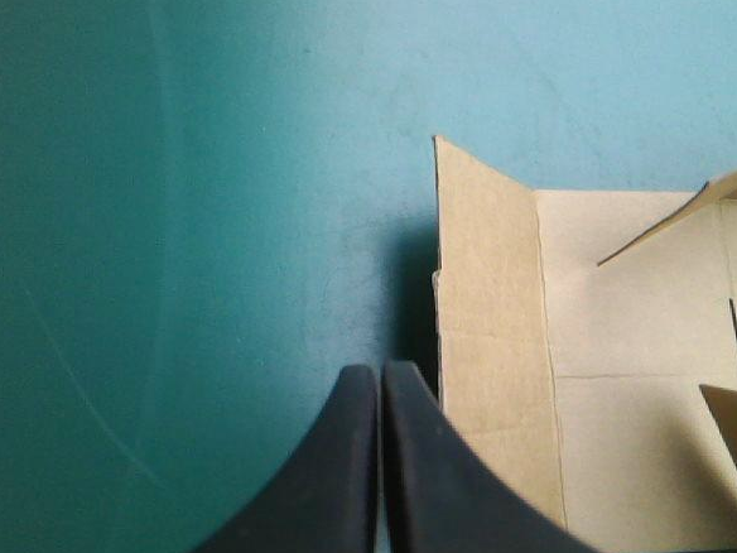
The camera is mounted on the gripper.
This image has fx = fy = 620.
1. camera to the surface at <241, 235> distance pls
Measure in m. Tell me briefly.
Along the camera's viewing axis, the surface at <241, 235> is 0.291 metres out.
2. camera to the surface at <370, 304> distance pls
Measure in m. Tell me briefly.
Along the camera's viewing axis, the surface at <370, 304> is 0.288 metres out.
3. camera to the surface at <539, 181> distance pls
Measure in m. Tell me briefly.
Along the camera's viewing axis, the surface at <539, 181> is 0.309 metres out.
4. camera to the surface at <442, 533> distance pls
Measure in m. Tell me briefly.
Along the camera's viewing axis, the surface at <442, 533> is 0.067 metres out.
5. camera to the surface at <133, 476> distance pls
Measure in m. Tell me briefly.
Along the camera's viewing axis, the surface at <133, 476> is 0.262 metres out.
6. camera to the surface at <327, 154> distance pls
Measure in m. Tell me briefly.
Along the camera's viewing axis, the surface at <327, 154> is 0.305 metres out.
